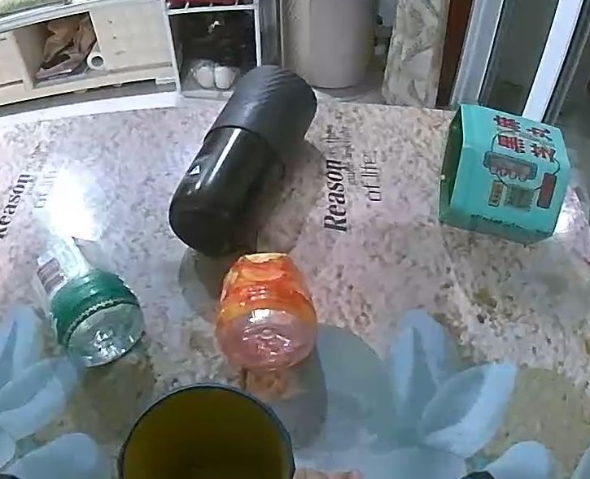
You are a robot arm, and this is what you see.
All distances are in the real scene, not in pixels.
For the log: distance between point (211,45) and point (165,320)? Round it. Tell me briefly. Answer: approx 5 ft
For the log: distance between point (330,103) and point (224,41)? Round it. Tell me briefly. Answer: approx 5 ft
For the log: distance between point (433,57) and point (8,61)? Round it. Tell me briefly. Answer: approx 5 ft
